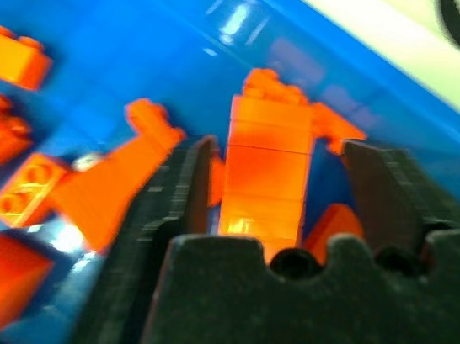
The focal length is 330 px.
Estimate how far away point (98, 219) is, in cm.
12.8
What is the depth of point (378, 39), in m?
0.195
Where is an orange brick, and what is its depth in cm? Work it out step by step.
Position in the image: (20, 204)
Endpoints: (13, 176), (50, 207)
Size in the image = √((50 - 13)² + (207 - 176)²) = 48 px
Actual size ≈ 2.0 cm
Depth = focal length · actual size / size in the image = 330 · 2.0 / 48 = 13.8 cm
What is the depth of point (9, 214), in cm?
13.2
